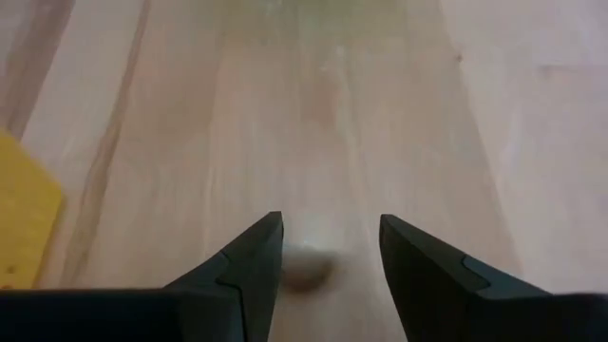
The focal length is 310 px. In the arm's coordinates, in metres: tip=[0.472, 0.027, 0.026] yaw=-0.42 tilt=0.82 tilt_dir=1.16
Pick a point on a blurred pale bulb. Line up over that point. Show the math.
Blurred pale bulb: pixel (306, 267)
Where the gripper would land: (329, 245)
Error right in the image ≈ -0.010 m
Error up in the image ≈ -0.010 m
Image right, in the arm's axes = (cos(yaw), sin(yaw)) = (cos(-0.42), sin(-0.42)) = (0.913, -0.408)
Image up, in the arm's axes = (-sin(yaw), cos(yaw)) = (0.408, 0.913)
Move = error right × image right + error up × image up = -0.010 × (0.913, -0.408) + (-0.010) × (0.408, 0.913) = (-0.013, -0.005) m
Target = tip + move = (0.472, 0.027) + (-0.013, -0.005) = (0.459, 0.022) m
Length of the move = √((-0.013)² + (-0.005)²) = 0.014 m
Lined up before the move (within 0.02 m)? 0.014 < 0.02, so yes
